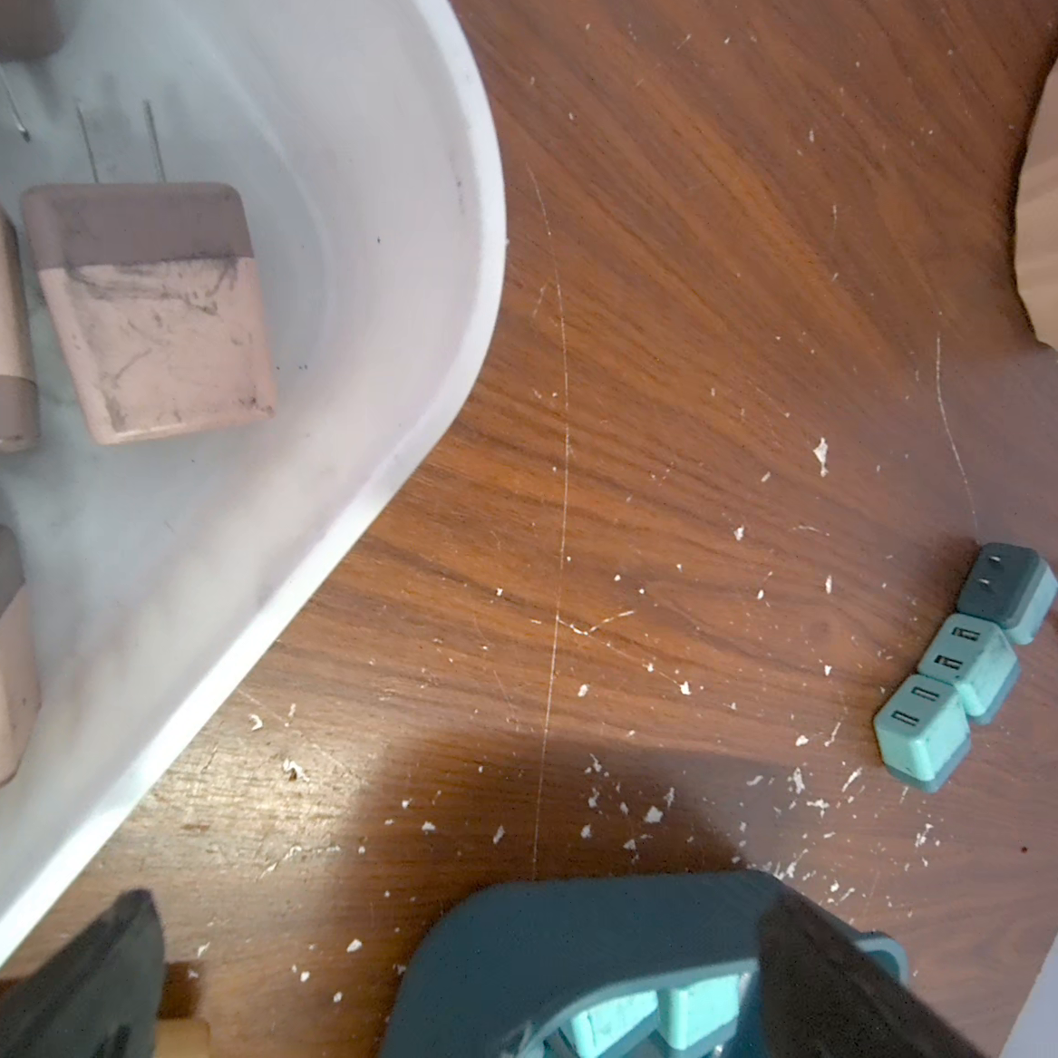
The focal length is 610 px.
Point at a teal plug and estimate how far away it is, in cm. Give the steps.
Location: (920, 727)
Edges: (890, 772), (957, 692)
Apparent size = √((957 − 890)² + (772 − 692)²) = 104 px
Physical size ≈ 5.3 cm
Distance = focal length × physical size ÷ apparent size = 610 × 5.3 ÷ 104 = 31.1 cm
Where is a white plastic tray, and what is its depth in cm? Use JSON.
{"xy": [310, 85], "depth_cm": 13.6}
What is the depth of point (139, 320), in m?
0.123
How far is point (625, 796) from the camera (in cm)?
26.3
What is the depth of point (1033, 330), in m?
0.317
